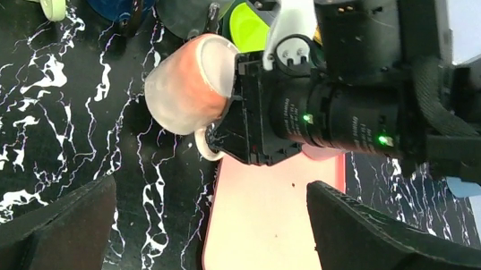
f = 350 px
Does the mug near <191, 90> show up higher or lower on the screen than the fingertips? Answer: Higher
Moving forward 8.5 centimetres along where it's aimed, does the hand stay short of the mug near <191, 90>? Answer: Yes
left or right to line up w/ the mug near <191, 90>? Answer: Left
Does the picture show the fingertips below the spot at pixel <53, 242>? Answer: No
